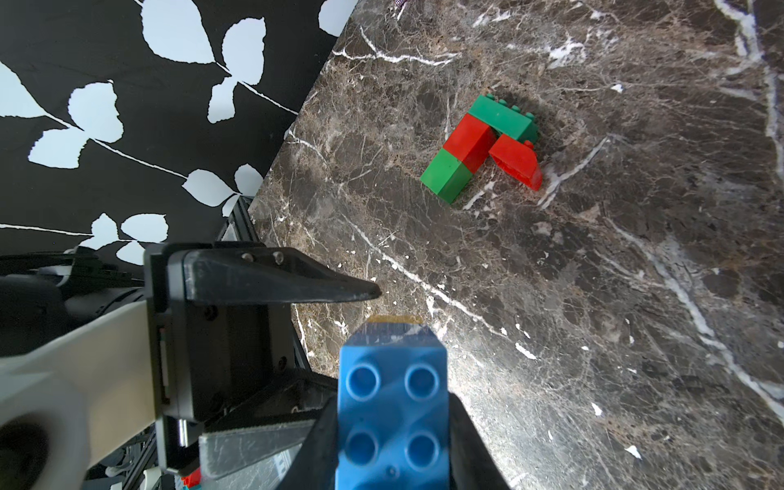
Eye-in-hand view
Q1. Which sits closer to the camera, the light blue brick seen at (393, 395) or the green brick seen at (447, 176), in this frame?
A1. That would be the light blue brick.

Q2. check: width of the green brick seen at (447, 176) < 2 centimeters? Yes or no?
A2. No.

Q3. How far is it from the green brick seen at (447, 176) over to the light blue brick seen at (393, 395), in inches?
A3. approx 9.3 inches

